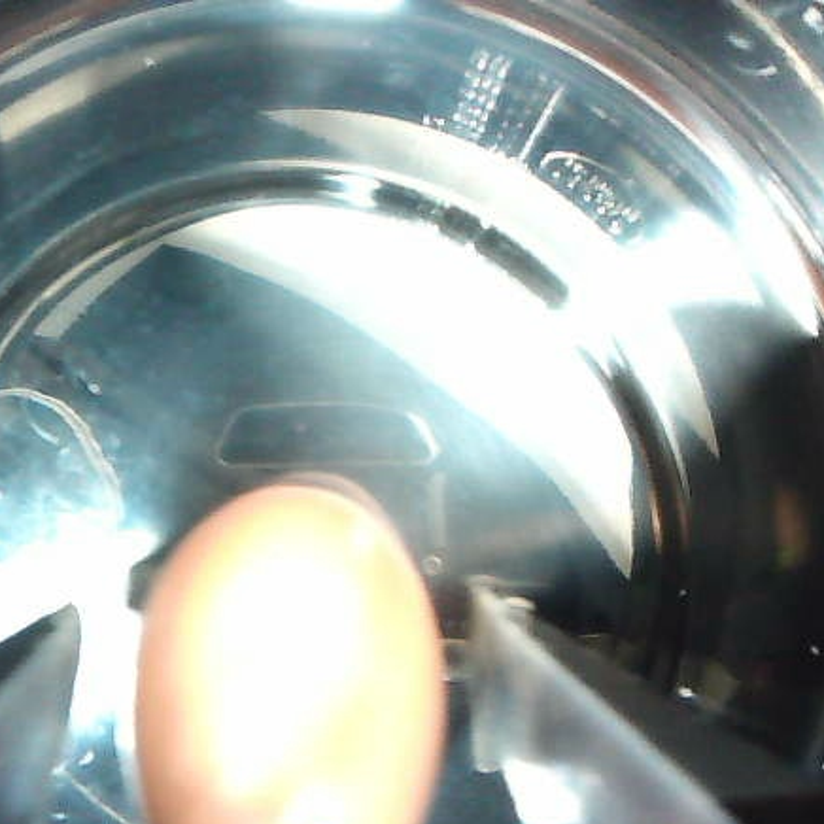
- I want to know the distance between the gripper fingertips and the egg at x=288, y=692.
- roughly 3.6 centimeters
